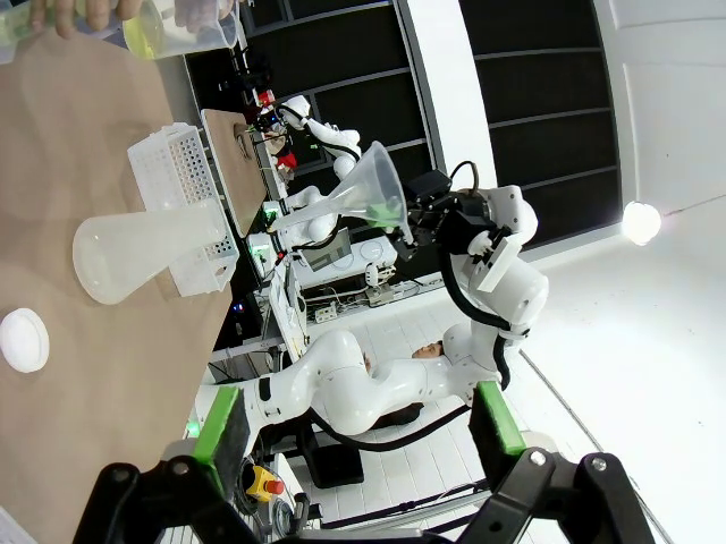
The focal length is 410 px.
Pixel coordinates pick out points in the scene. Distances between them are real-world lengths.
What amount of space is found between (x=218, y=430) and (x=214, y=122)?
185.1cm

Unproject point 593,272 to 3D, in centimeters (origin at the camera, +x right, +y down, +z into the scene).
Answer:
(269.5, -8.5, 423.1)

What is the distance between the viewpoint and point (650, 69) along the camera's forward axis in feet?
11.111

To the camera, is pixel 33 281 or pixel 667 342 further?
pixel 667 342

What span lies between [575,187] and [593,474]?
539.1 centimetres

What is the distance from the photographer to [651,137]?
150.46 inches

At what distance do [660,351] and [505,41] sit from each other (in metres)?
3.499

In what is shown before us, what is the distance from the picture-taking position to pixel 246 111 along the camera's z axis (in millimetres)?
3375

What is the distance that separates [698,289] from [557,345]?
1.901m

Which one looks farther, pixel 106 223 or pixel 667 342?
pixel 667 342

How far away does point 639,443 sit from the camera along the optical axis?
224.1 cm

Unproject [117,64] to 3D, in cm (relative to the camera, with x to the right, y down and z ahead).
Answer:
(-41.8, -37.1, 55.0)

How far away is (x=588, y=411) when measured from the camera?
8.727ft

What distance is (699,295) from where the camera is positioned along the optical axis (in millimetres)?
3277

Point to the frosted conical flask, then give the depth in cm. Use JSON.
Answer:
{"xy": [137, 255], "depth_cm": 40.2}

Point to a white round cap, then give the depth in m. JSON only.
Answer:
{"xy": [23, 341], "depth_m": 0.257}

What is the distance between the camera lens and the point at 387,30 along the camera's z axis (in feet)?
11.907

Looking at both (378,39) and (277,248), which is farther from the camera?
(378,39)

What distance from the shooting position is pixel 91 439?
0.315 metres
